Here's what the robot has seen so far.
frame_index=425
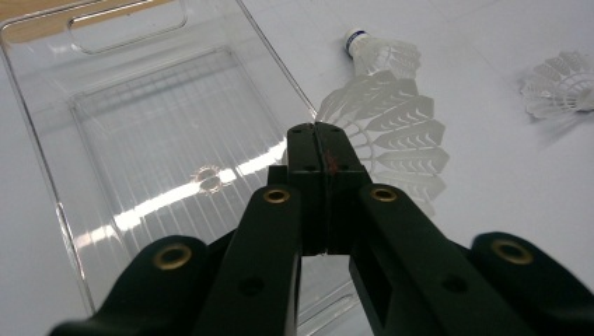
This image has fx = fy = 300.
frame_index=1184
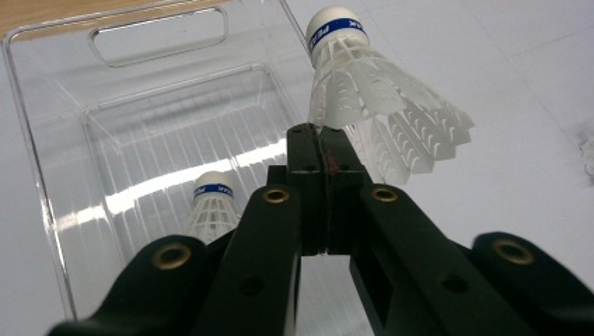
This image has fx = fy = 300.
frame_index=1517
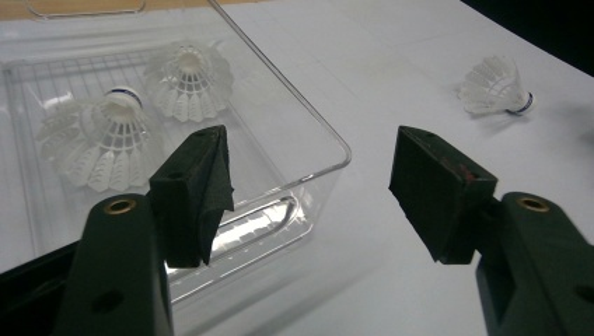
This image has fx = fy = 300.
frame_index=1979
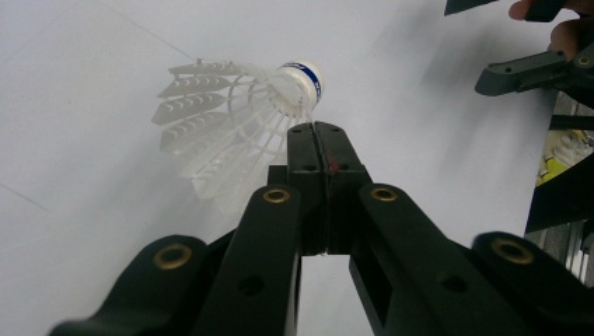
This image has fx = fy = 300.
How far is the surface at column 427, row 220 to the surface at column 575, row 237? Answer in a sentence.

From the surface at column 427, row 220 to the surface at column 575, row 237 it is 140.9 centimeters.

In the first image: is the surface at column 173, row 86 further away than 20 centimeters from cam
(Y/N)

Y

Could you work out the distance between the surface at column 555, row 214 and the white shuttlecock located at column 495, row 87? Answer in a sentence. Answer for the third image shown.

The Euclidean distance from the surface at column 555, row 214 to the white shuttlecock located at column 495, row 87 measures 33.4 centimeters.

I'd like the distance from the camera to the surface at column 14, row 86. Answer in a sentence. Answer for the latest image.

The distance from the camera to the surface at column 14, row 86 comes out to 16.7 centimeters.

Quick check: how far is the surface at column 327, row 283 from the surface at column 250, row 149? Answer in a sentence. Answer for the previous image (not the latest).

As the crow flies, the surface at column 327, row 283 to the surface at column 250, row 149 is 11.6 centimeters.

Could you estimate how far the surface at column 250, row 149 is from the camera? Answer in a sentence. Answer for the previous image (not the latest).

The distance from the camera to the surface at column 250, row 149 is 24.0 centimeters.

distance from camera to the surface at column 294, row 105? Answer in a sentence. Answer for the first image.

Seen from the camera, the surface at column 294, row 105 lies at a depth of 28.4 centimeters.

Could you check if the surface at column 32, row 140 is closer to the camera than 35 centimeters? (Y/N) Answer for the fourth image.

Y

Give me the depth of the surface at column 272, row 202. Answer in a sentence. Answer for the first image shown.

In camera coordinates, the surface at column 272, row 202 has a depth of 7.8 centimeters.

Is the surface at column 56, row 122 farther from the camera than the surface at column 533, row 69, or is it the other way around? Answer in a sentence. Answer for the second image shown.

Comparing the surface at column 56, row 122 with the surface at column 533, row 69, the object at greater depth is the surface at column 533, row 69.

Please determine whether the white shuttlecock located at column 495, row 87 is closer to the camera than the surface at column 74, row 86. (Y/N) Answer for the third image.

N

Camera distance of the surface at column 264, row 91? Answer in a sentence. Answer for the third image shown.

The estimated depth of the surface at column 264, row 91 from the camera is 29.1 centimeters.

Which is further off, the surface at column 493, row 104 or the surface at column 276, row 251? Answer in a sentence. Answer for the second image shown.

Of the surface at column 493, row 104 and the surface at column 276, row 251, the one sitting further away is the surface at column 493, row 104.

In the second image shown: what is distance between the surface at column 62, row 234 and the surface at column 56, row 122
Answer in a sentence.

Taking depth into account, the surface at column 62, row 234 and the surface at column 56, row 122 are 8.3 centimeters apart.

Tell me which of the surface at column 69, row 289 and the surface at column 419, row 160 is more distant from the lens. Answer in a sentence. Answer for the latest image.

Between the surface at column 69, row 289 and the surface at column 419, row 160, the object deeper in the scene is the surface at column 419, row 160.

